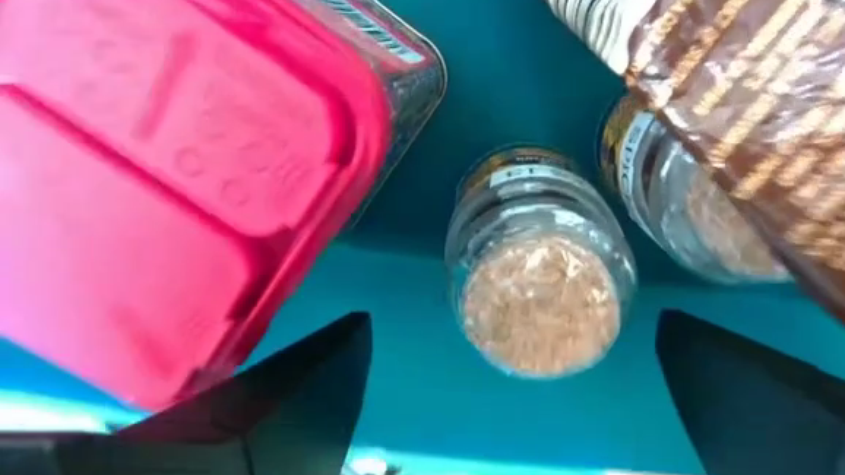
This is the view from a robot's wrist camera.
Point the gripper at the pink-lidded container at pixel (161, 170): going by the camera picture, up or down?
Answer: Needs to go up.
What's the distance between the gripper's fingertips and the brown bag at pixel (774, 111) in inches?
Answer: Around 2.6 inches to the brown bag at pixel (774, 111).
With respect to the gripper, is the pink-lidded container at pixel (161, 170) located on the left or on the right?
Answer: That's left.
